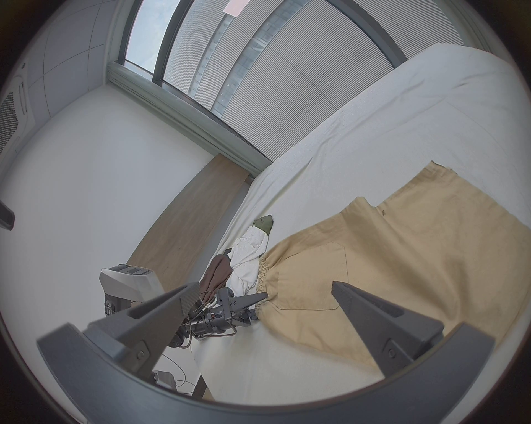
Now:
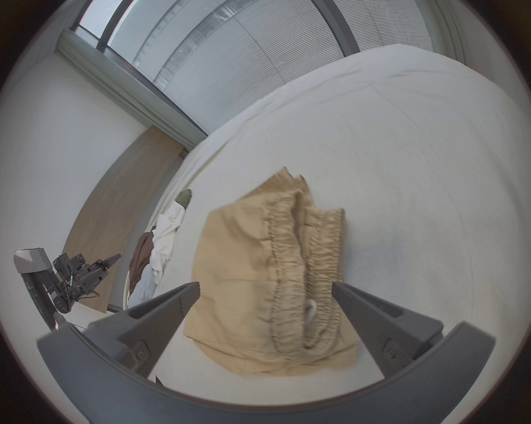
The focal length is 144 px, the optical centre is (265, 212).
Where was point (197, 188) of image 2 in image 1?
[277, 213]
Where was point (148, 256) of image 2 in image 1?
[225, 280]
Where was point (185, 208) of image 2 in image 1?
[268, 234]
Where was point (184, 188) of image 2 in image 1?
[262, 213]
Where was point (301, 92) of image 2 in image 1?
[373, 111]
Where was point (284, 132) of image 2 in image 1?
[377, 154]
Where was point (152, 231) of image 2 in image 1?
[226, 254]
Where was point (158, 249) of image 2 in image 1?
[240, 276]
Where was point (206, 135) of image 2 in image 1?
[270, 161]
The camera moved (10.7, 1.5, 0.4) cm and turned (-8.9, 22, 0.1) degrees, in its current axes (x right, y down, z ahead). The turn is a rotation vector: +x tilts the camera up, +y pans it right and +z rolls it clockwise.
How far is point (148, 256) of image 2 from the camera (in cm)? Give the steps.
In image 1: (225, 280)
Lens distortion: too large to triangulate
Depth: about 45.0 cm
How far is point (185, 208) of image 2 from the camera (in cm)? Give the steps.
In image 1: (268, 234)
Lens distortion: too large to triangulate
Depth: about 49.2 cm
